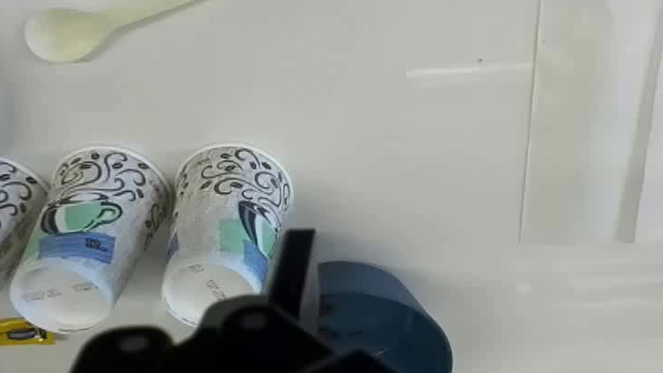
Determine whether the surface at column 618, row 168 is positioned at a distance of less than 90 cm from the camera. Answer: Yes.
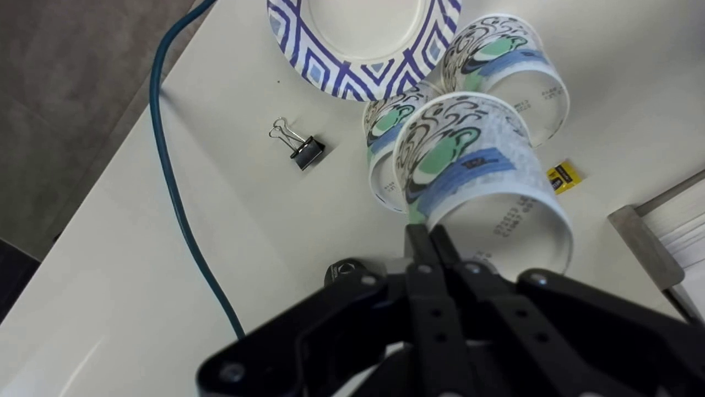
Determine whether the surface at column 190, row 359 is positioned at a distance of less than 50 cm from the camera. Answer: No.
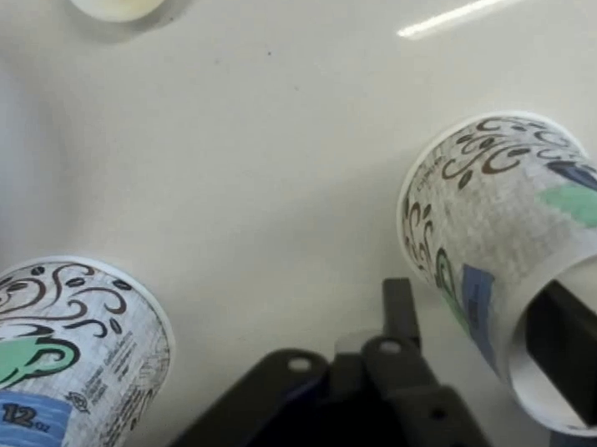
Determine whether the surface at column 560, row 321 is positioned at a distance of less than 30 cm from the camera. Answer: Yes.
